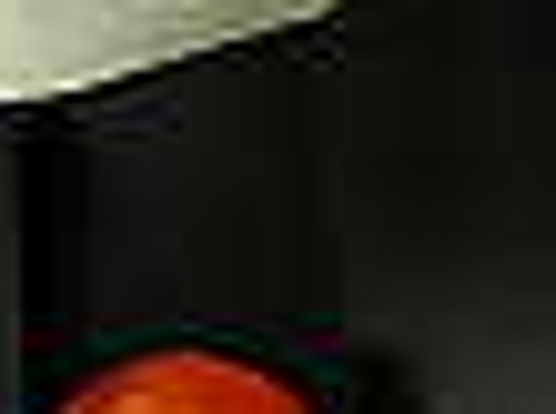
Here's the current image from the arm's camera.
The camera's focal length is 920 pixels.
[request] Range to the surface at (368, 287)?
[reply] approx. 42.8 centimeters
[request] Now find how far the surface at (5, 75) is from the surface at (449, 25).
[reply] approx. 56.8 centimeters
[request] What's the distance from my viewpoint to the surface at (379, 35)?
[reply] approx. 45.5 centimeters
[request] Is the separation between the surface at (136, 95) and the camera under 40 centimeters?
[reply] nope
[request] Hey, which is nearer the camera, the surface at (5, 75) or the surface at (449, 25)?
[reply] the surface at (449, 25)
